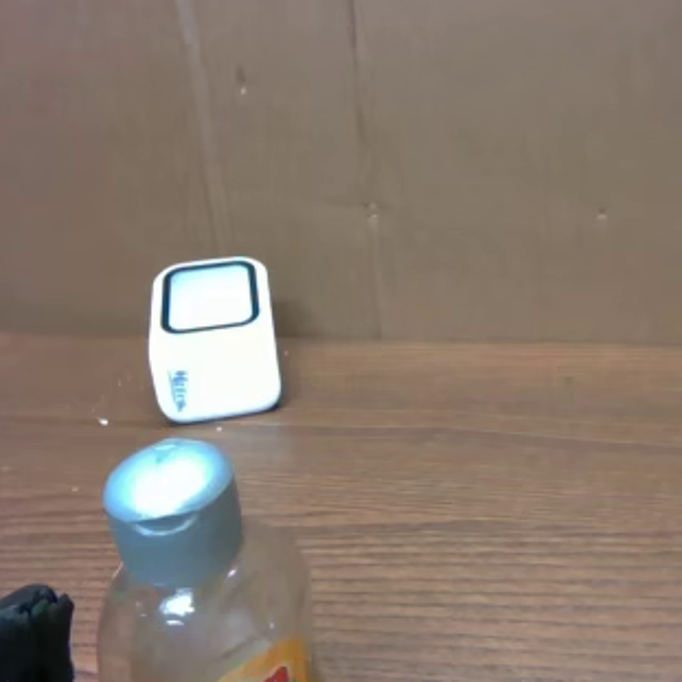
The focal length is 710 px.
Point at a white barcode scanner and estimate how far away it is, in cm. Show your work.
Pixel: (216, 369)
Edge pixels: (150, 347), (272, 331)
Apparent size = sqrt((272 - 150)**2 + (347 - 331)**2) = 123 px
True size ~ 8.6 cm
Depth = focal length * true size / apparent size = 710 * 8.6 / 123 = 49.6 cm
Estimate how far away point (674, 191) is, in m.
0.56
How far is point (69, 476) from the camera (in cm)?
46.7
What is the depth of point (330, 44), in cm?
55.6
